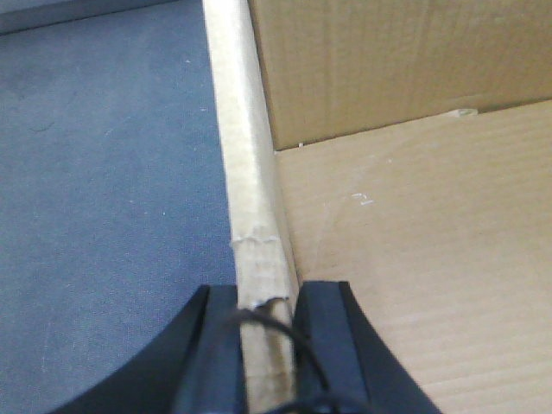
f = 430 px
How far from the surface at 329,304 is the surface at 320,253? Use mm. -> About 202 millimeters.
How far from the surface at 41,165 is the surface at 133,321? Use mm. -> About 304 millimeters.
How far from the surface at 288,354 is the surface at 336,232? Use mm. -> About 222 millimeters.
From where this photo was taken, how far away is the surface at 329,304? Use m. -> About 0.094 meters.
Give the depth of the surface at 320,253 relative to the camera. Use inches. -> About 11.6 inches.
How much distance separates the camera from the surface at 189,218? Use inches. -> About 21.7 inches.
